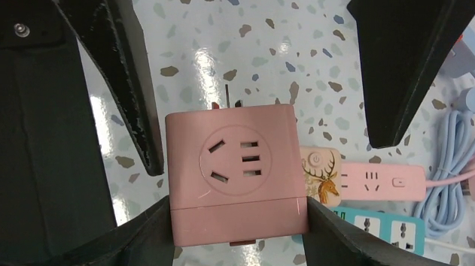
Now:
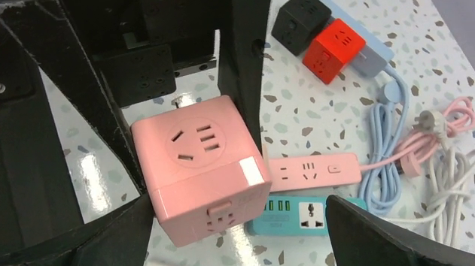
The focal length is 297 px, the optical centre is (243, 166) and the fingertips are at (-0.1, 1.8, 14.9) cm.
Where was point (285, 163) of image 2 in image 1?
[347, 169]
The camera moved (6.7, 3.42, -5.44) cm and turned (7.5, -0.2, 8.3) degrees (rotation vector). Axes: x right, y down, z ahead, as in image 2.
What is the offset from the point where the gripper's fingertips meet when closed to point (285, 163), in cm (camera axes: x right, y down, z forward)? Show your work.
In image 1: (347, 169)
Lens distortion: small
With the camera's turn undone = (347, 169) rotated by (-7.5, 0.2, -8.3) degrees = (351, 193)
Shift in x = 351 − 285 = 66 px
Pixels from centre = 351 − 243 = 108 px
Depth = (focal length × move right − pixels from centre × move ahead) / shift = (297 × 6.7 − 108 × (-5.44)) / 66 = (1989.9 − (-587.52)) / 66 = 2577.42 / 66 = 39.1 cm
Right of the camera = (x − centre x) × depth / focal length = (285 − 243) × 39.1 / 297 = 5.5 cm
Down from the camera = (y − centre y) × depth / focal length = (163 − 166) × 39.1 / 297 = -0.4 cm
From the fingertips = (right, down, depth) − fingertips = (5.5, -0.4, 39.1) − (-0.1, 1.8, 14.9) = (5.6, -2.2, 24.2) cm
Is that point where the fingertips would close? no
